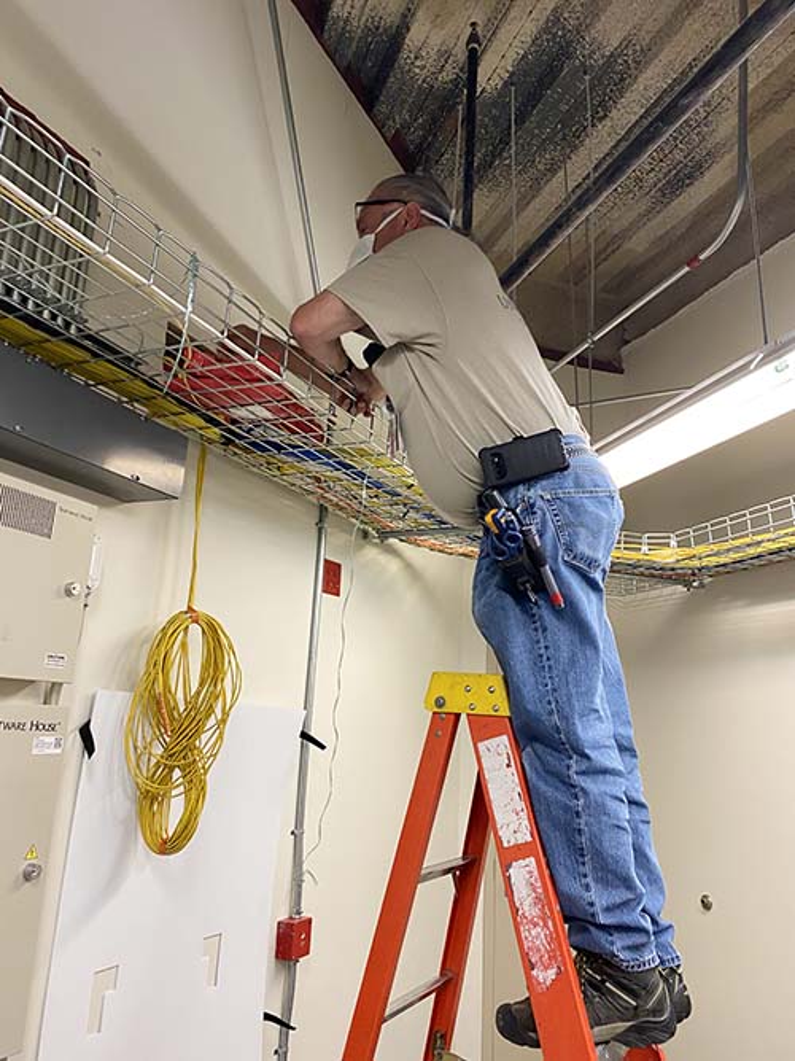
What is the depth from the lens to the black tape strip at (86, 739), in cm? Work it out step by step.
Edge pixels: (83, 722), (90, 758)
True size across the line of sight ≈ 7.2 cm
Size in pixels = √((90 − 83)² + (758 − 722)²) = 37 px
Focal length ≈ 690 px
Depth = focal length × true size ÷ size in pixels = 690 × 7.2 ÷ 37 = 134.3 cm
